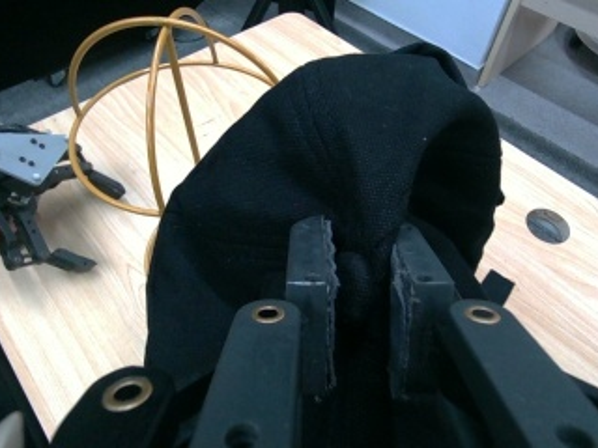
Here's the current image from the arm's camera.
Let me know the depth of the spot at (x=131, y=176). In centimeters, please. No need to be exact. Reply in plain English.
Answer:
The camera sees the spot at (x=131, y=176) at a depth of 50 centimeters.
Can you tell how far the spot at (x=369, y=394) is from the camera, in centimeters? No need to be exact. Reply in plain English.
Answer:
Looking through the camera, the spot at (x=369, y=394) is about 9 centimeters away.
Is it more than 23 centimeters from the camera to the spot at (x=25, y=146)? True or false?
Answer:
True
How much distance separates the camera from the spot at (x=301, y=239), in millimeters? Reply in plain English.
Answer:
Looking through the camera, the spot at (x=301, y=239) is about 97 millimeters away.
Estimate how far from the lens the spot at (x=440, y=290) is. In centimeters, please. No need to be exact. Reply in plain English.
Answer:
Along the camera's viewing axis, the spot at (x=440, y=290) is 8 centimeters out.
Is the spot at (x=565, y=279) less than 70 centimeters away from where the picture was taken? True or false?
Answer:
True
